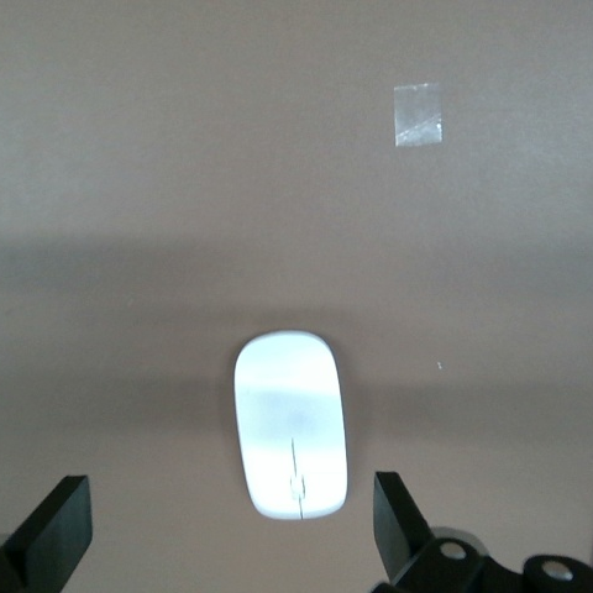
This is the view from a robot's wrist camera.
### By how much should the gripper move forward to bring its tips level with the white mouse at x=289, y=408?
about 10.4 centimetres

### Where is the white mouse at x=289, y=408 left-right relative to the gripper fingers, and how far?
2.4 centimetres right

